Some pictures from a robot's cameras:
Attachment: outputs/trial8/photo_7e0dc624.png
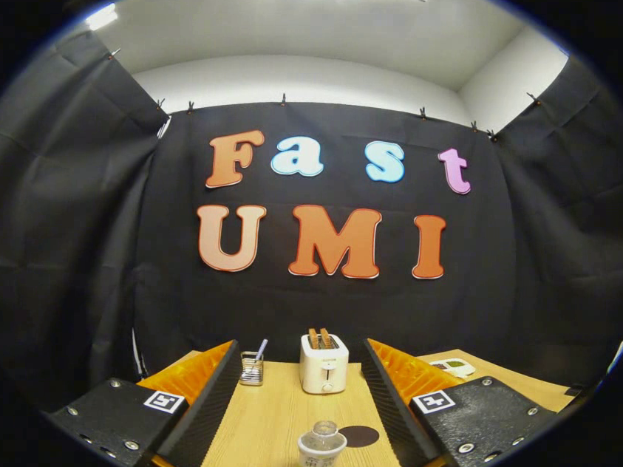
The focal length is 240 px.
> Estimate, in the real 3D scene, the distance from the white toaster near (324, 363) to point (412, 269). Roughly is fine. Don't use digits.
Fifty-seven centimetres
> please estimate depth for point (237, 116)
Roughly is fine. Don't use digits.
One hundred ten centimetres
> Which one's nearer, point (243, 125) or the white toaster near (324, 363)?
The white toaster near (324, 363)
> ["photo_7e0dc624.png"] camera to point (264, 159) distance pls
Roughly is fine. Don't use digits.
One hundred one centimetres
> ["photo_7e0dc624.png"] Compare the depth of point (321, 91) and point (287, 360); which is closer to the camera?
Point (287, 360)
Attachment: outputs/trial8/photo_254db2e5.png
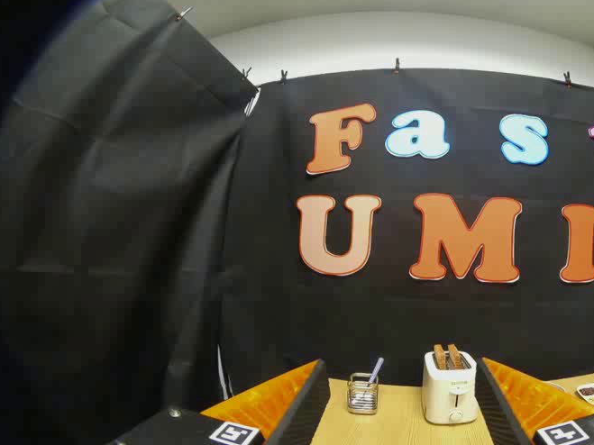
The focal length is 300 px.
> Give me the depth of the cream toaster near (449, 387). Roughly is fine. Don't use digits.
Forty-one centimetres
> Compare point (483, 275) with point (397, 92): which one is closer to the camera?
Point (483, 275)
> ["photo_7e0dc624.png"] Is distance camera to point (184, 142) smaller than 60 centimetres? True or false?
False
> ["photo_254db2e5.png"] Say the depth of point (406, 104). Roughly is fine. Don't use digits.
One hundred one centimetres
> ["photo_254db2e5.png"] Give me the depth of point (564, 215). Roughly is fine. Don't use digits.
Sixty-four centimetres
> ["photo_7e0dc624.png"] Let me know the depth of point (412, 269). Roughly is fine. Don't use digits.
Eighty-nine centimetres
